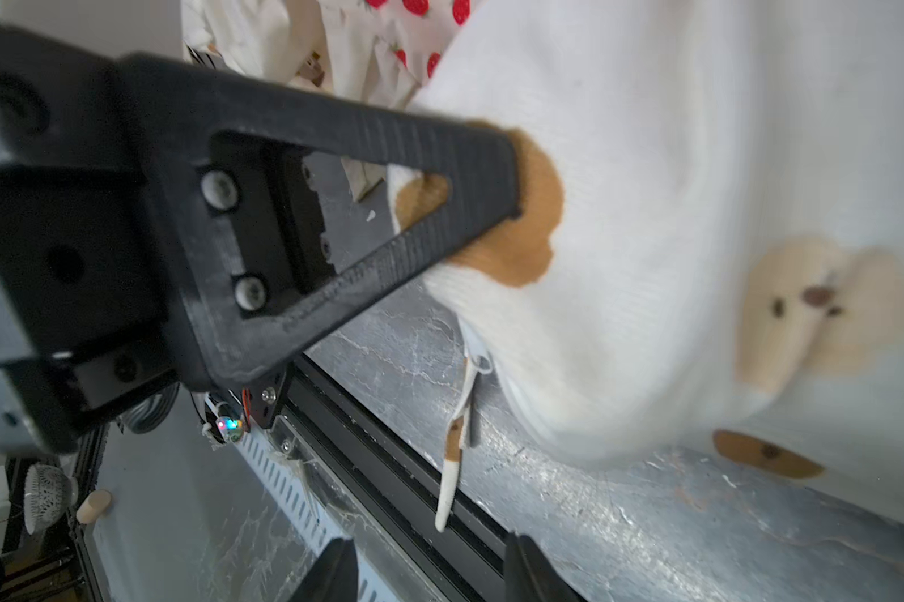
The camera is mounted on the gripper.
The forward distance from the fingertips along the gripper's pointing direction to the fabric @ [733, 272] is 0.3 in.
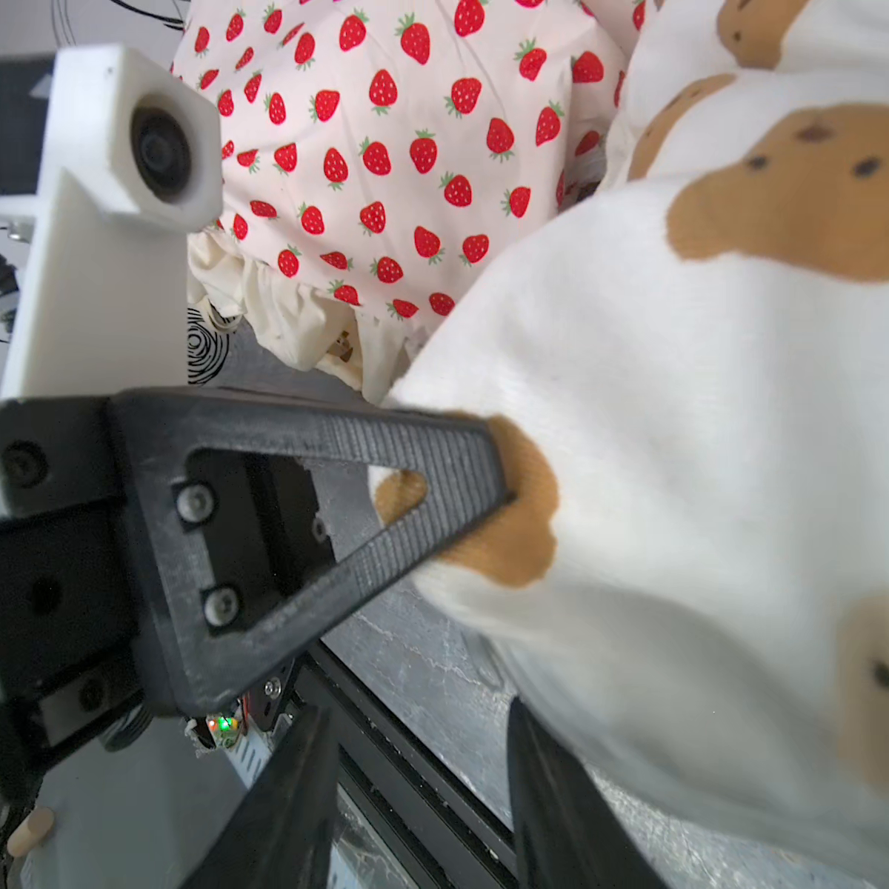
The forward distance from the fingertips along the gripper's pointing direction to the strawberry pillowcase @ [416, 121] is 10.7 in.
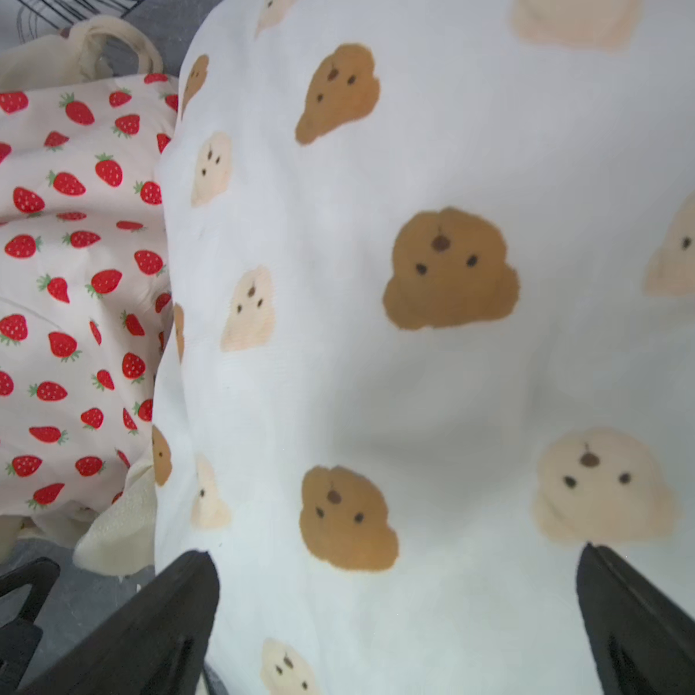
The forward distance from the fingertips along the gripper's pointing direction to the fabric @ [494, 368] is 2.0 in.
